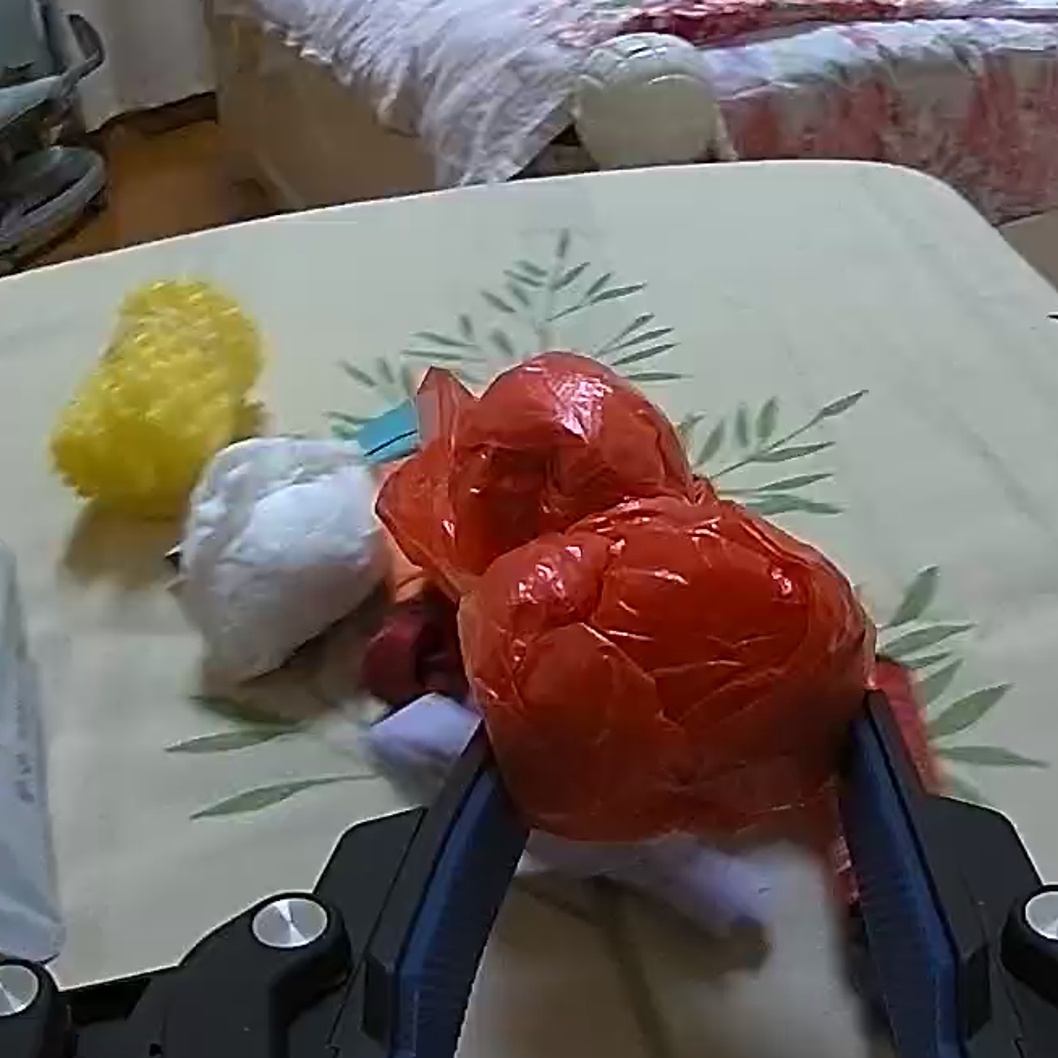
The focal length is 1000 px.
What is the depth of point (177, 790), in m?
0.186
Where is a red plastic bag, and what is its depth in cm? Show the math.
Location: (664, 667)
Endpoints: (470, 676), (871, 659)
Size in the image = √((871 − 470)² + (676 − 659)²) = 401 px
Actual size ≈ 4.8 cm
Distance from the camera = focal length × actual size ÷ size in the image = 1000 × 4.8 ÷ 401 = 12.0 cm
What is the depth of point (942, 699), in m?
0.210
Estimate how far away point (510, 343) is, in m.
0.321
